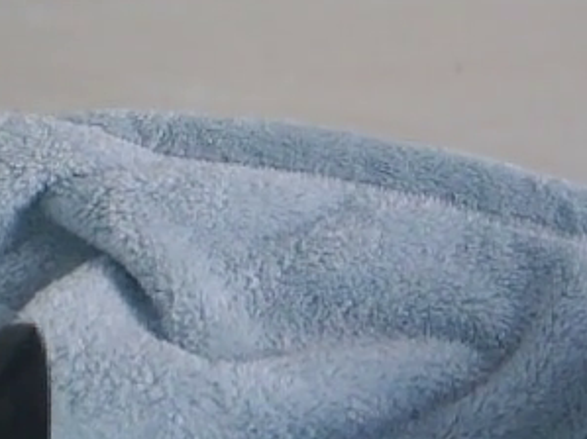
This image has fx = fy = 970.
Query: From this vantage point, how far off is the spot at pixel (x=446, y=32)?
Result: Around 14.6 in
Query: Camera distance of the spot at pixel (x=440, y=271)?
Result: Around 12.6 in
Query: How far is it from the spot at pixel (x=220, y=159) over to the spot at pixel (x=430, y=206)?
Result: Around 3.2 in
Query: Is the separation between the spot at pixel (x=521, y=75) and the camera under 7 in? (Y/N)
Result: N
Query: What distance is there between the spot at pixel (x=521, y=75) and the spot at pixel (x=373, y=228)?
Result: Around 3.3 in
